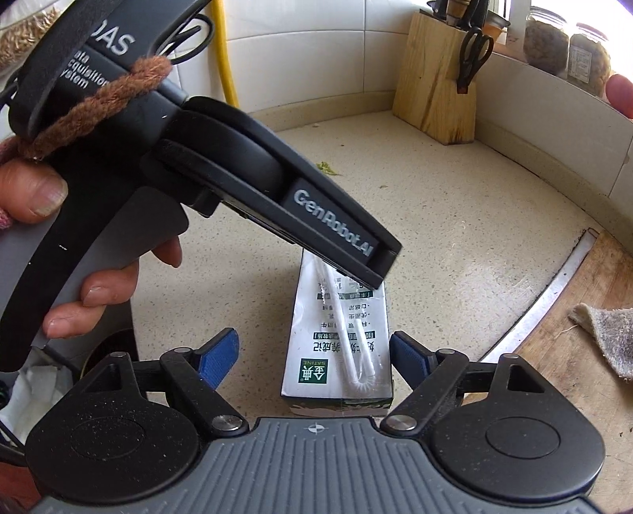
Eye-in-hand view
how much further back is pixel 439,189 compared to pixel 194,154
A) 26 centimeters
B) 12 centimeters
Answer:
A)
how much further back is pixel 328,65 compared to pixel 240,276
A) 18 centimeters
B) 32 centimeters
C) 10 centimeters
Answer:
A)
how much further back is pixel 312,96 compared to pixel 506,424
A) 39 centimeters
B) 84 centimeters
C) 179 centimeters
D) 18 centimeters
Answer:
A)
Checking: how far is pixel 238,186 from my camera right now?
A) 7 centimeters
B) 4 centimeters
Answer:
A)
